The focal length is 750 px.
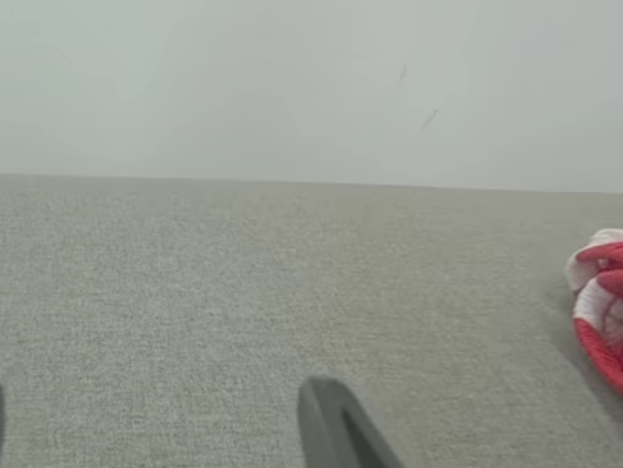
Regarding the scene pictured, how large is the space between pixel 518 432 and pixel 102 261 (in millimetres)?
170

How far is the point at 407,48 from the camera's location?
62.4 cm

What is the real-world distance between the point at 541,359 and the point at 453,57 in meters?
0.391

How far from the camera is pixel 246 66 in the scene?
0.587 metres

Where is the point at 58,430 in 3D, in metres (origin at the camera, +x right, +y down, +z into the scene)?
(-0.074, 0.059, 0.209)

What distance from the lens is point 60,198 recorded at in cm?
36.7

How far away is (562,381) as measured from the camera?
11.06 inches

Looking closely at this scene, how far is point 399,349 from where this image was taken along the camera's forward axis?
27.9 cm

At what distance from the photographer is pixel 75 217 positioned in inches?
13.63

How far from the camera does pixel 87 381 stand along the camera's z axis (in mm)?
230

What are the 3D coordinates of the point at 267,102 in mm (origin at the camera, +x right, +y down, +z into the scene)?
(-37, -101, 604)

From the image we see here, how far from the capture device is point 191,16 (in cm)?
56.0

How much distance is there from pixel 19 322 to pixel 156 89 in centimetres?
34.7

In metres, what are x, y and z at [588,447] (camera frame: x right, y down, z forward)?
(0.086, 0.068, 0.252)

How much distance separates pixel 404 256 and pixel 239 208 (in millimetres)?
88

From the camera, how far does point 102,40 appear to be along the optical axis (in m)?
0.546

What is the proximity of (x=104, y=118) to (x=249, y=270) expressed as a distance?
0.985 feet

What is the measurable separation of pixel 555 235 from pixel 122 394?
0.265m
